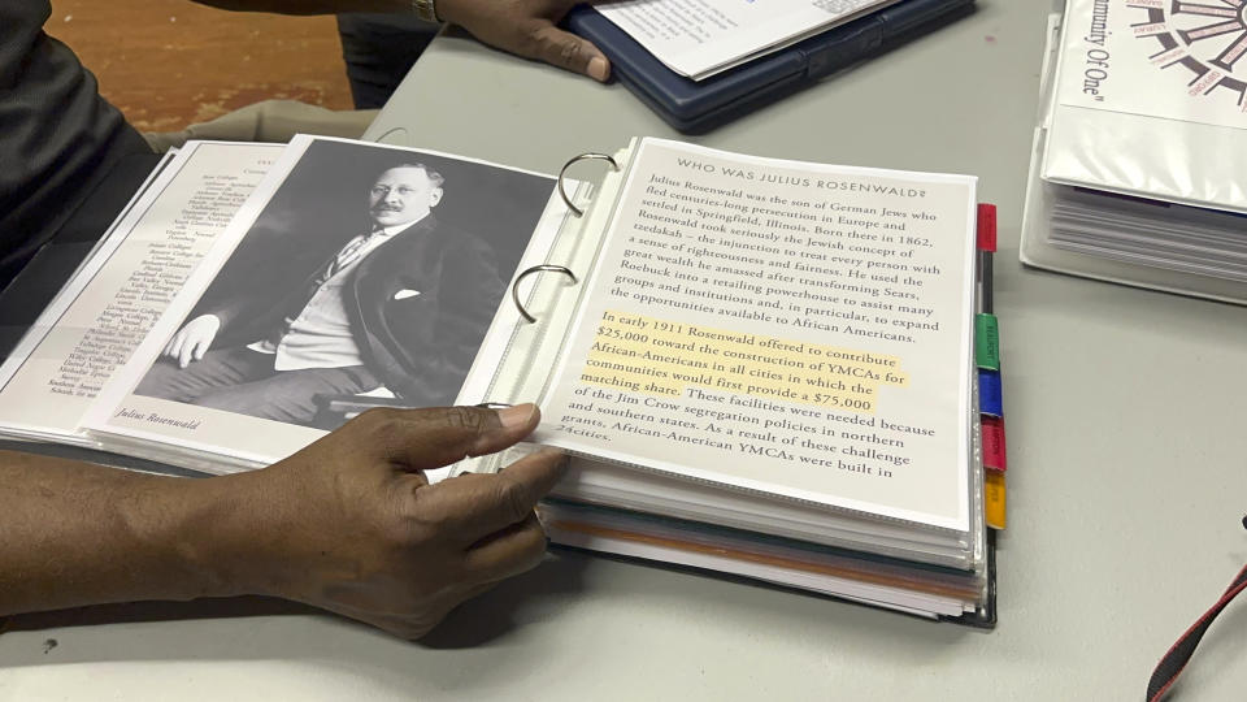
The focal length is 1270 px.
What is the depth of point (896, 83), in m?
0.84
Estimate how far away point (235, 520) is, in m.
0.56
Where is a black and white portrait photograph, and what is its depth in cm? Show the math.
Pixel: (356, 289)
Edges: (138, 394), (551, 180)
Span in pixels = √((551 - 138)² + (394 - 180)²) = 465 px
Real span ≈ 25.0 cm
Depth = focal length · real span / span in pixels = 1270 · 25.0 / 465 = 68.3 cm
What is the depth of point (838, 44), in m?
0.83
